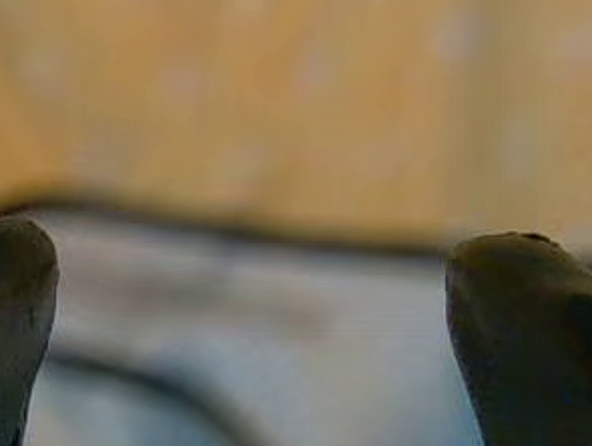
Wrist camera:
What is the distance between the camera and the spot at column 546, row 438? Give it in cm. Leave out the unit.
8.1
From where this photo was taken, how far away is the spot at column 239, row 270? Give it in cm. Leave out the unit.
17.1
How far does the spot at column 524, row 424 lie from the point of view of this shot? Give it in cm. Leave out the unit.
8.6
